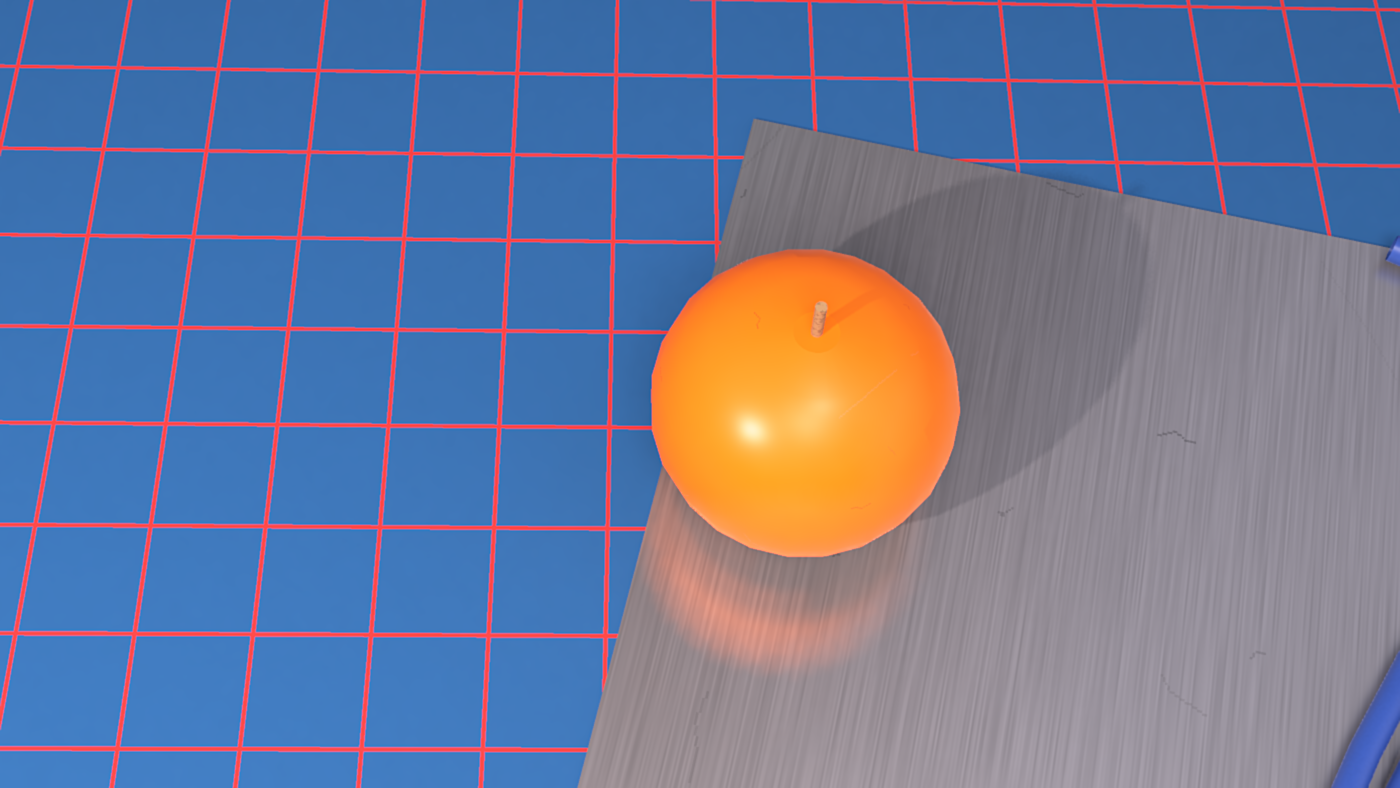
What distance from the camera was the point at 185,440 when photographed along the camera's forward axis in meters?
0.417

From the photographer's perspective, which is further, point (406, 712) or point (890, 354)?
point (406, 712)

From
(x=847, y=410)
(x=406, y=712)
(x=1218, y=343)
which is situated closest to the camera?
(x=847, y=410)

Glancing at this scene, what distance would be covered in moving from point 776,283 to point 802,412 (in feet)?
0.098

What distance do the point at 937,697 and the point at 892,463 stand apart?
6.1 centimetres

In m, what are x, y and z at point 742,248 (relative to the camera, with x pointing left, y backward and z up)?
(-0.011, -0.445, 0.036)

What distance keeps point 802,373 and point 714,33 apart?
5.95 inches

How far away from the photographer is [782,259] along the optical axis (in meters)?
0.379

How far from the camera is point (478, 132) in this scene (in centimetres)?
46.0

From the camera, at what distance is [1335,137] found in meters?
0.468

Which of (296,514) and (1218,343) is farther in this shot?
(1218,343)

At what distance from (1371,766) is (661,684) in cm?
15.4

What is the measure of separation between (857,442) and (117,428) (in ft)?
0.584

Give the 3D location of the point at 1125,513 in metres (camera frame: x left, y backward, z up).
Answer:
(-0.099, -0.415, -0.028)

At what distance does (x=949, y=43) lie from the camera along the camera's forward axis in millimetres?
479

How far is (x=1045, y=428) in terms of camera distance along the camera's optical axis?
0.424 metres

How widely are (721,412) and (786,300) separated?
2.7cm

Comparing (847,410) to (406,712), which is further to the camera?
(406,712)

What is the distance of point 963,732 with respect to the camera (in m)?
0.389

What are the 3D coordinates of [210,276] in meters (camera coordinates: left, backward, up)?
(0.120, -0.438, 0.029)

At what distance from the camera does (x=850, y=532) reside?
373mm

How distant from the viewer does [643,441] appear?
42.0cm

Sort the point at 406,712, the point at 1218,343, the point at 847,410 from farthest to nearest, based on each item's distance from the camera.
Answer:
the point at 1218,343, the point at 406,712, the point at 847,410
